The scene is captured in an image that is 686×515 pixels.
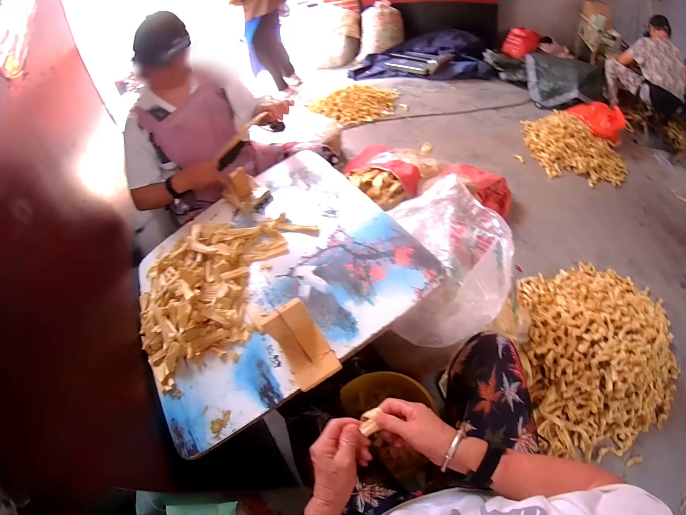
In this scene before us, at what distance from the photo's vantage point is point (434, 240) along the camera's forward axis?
24.82 inches

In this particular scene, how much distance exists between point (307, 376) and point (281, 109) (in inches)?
25.37

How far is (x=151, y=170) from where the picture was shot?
0.775m

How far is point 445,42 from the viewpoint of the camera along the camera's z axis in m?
1.907

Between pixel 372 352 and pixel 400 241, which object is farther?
pixel 372 352

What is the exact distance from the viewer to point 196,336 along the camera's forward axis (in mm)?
547

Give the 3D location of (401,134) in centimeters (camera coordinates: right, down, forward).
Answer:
(29.0, -65.8, 157.2)

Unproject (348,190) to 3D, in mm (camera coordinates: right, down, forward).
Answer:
(11, -151, 712)

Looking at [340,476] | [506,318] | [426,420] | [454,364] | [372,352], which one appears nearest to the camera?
[340,476]

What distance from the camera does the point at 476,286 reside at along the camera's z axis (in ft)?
2.074

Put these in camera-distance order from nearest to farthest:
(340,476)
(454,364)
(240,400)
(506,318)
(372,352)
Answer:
(340,476) → (240,400) → (454,364) → (506,318) → (372,352)

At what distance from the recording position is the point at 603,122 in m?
1.086

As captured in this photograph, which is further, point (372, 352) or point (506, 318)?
point (372, 352)

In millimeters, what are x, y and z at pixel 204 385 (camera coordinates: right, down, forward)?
(-260, 223, 500)

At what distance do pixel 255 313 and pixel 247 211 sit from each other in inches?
11.57

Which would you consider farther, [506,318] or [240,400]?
[506,318]

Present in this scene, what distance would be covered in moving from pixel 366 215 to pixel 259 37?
1885mm

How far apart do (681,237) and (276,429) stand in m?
1.845

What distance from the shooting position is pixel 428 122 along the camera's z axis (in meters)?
1.558

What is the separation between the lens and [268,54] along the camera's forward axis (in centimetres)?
185.8

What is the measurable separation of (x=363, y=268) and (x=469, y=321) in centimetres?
21.9

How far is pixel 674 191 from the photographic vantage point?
2.988 feet

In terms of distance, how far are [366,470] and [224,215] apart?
65.4 centimetres
